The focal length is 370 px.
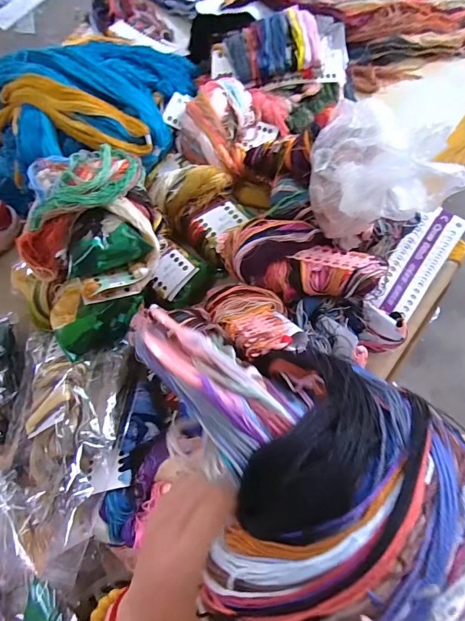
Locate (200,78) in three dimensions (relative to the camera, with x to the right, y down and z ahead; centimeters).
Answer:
(-7.9, -57.9, 98.1)

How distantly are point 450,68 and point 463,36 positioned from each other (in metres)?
0.089

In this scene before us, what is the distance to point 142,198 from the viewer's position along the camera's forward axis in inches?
27.47

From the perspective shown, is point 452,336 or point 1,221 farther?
point 452,336

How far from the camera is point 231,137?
2.616ft

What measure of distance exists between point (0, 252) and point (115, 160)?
1.427ft

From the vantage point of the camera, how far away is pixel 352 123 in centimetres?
50.9

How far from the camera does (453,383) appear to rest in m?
1.259

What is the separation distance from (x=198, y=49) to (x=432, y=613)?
47.31 inches

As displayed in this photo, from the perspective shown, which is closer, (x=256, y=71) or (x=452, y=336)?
(x=256, y=71)

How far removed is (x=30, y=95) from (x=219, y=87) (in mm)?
363

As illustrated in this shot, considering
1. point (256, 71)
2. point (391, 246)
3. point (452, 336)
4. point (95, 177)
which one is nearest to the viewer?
point (95, 177)

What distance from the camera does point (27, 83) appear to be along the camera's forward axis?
0.720 metres

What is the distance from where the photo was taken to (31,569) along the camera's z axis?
536 millimetres

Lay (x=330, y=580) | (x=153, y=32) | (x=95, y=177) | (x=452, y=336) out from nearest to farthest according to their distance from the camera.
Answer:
(x=330, y=580)
(x=95, y=177)
(x=153, y=32)
(x=452, y=336)

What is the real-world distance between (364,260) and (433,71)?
63.4 centimetres

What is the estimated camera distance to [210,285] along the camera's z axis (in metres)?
0.771

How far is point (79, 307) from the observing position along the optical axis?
639mm

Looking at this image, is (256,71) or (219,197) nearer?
(219,197)

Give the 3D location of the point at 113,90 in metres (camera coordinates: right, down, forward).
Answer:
(-0.224, -0.414, 0.744)

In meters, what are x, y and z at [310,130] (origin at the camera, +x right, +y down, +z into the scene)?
(0.131, -0.297, 0.637)

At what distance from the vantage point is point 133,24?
3.799 feet

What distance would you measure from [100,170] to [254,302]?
0.327 m
